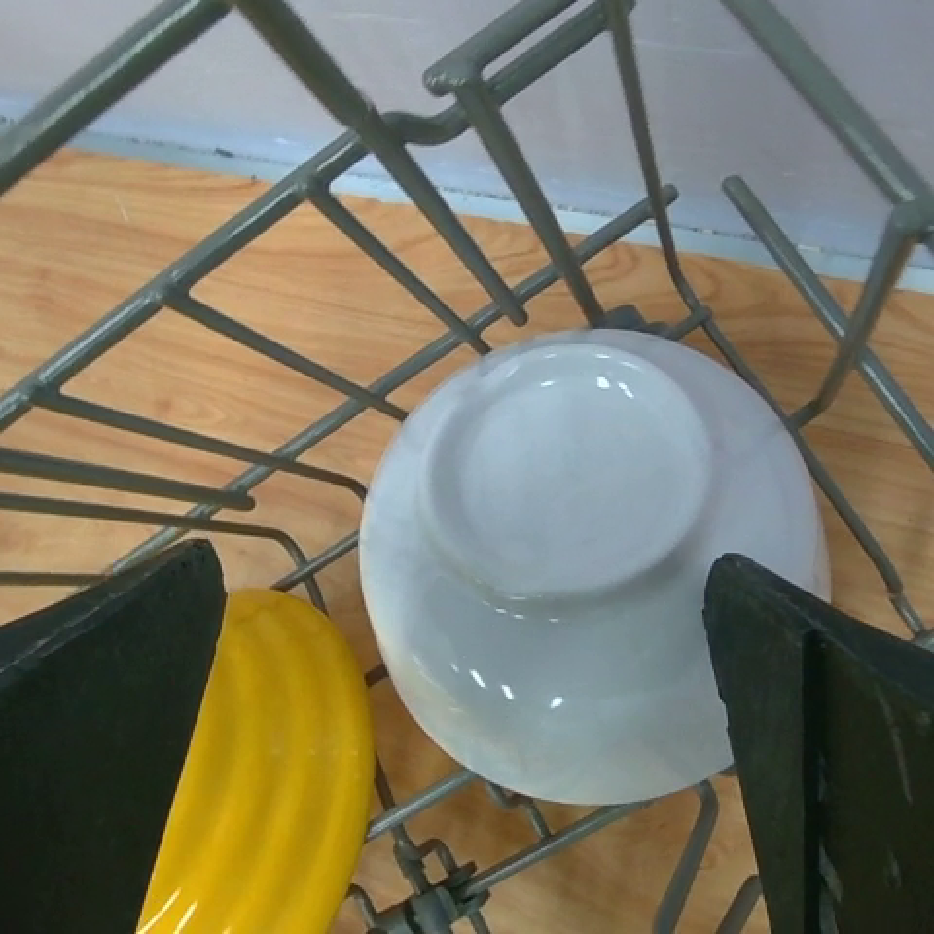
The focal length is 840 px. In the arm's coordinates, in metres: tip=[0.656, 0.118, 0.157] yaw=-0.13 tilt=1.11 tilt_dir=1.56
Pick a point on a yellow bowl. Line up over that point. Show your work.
Yellow bowl: pixel (269, 808)
Where the gripper would land: (477, 568)
Error right in the image ≈ -0.054 m
Error up in the image ≈ -0.050 m
Image right, in the arm's axes = (cos(yaw), sin(yaw)) = (cos(-0.13), sin(-0.13)) = (0.992, -0.130)
Image up, in the arm's axes = (-sin(yaw), cos(yaw)) = (0.130, 0.992)
Move = error right · image right + error up · image up = -0.054 · (0.992, -0.130) + (-0.050) · (0.130, 0.992) = (-0.060, -0.043) m
New position = tip + move = (0.656, 0.118) + (-0.060, -0.043) = (0.596, 0.075) m
Distance to move = √((-0.060)² + (-0.043)²) = 0.074 m
Already lined up (within 0.02 m)? 0.074 ≥ 0.02, so no
